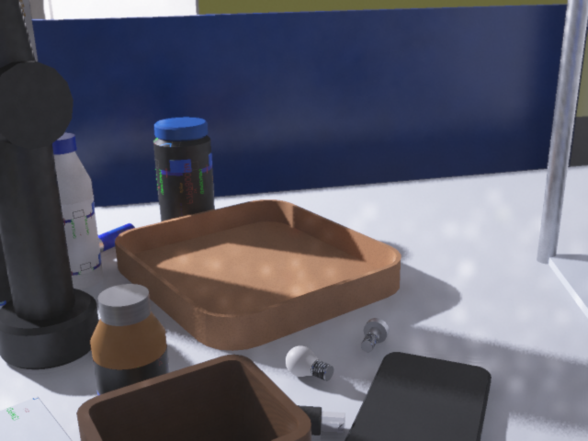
(1) For this image, determine the depth of the jar @ column 183, row 167. Answer in m.
Solution: ~0.707 meters.
(2) depth from camera for the tray @ column 255, row 271
Answer in m.
Solution: ~0.643 meters.
(3) What's the distance from my viewpoint to the point at column 84, row 351? Answer in m.
Solution: ~0.503 meters.
(4) What is the depth value of the bulb @ column 307, row 364? Answer in m.
Solution: ~0.465 meters.
(5) camera to the bolt @ column 374, row 333 distance pls
Answer in m.
Solution: ~0.506 meters.
